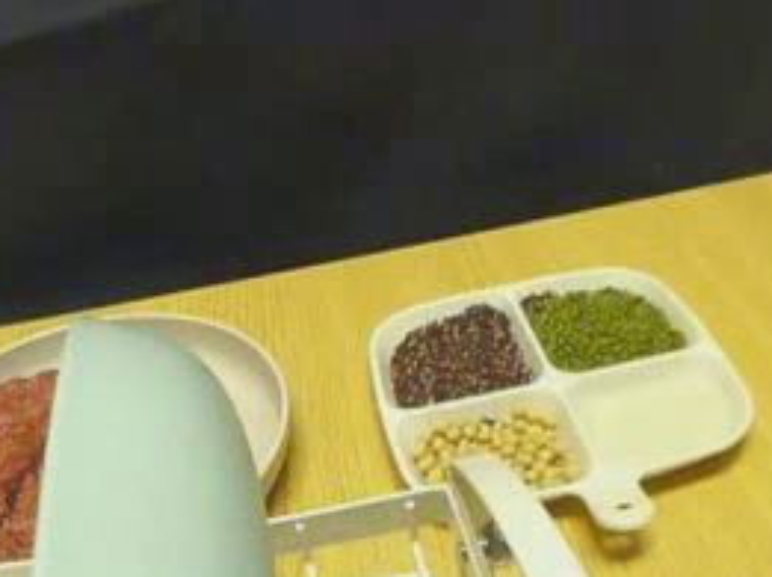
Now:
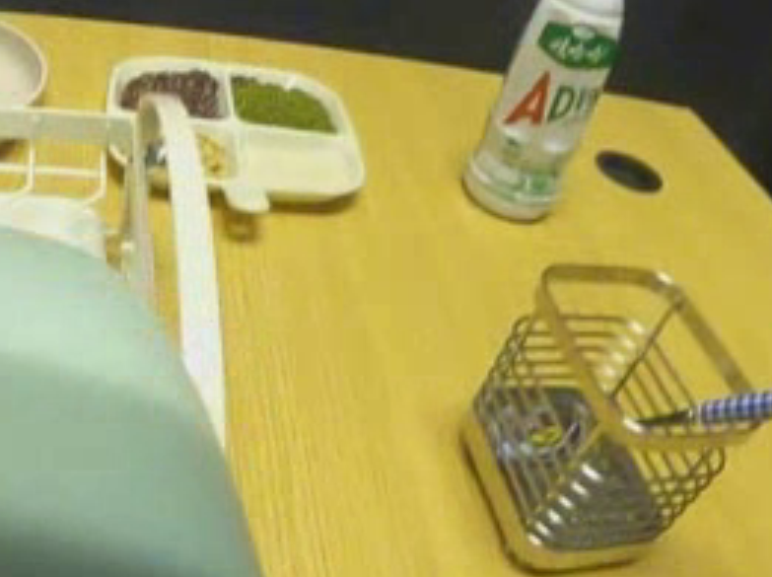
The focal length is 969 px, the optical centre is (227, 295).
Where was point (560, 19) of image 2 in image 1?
out of view
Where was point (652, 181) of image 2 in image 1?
out of view
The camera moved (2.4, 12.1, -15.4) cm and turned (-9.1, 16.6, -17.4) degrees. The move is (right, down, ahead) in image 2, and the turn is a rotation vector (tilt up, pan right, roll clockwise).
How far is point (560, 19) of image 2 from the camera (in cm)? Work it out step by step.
Same point in image 1: out of view, so can't triangulate
Depth ≈ 52.3 cm
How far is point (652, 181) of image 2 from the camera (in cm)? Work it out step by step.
Same point in image 1: out of view, so can't triangulate
Depth ≈ 70.6 cm
